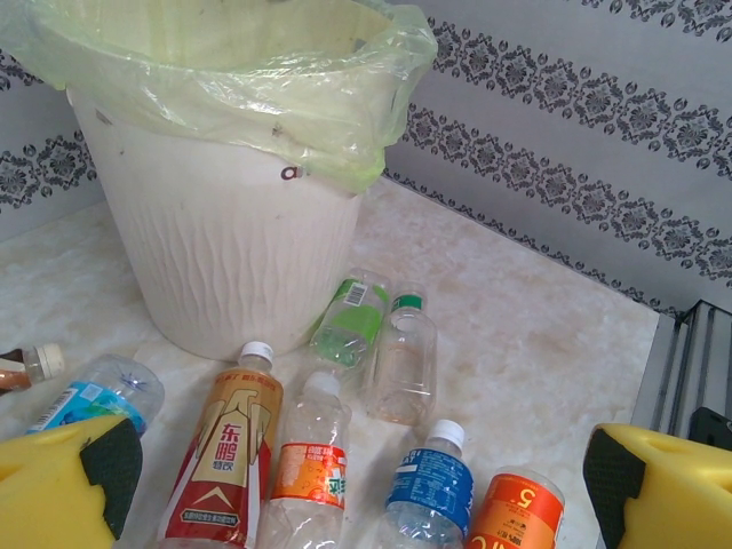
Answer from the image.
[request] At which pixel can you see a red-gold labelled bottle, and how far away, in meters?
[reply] x=223, y=459, 0.32 metres
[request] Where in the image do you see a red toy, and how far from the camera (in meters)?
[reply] I can't tell, because I don't see any red toy.
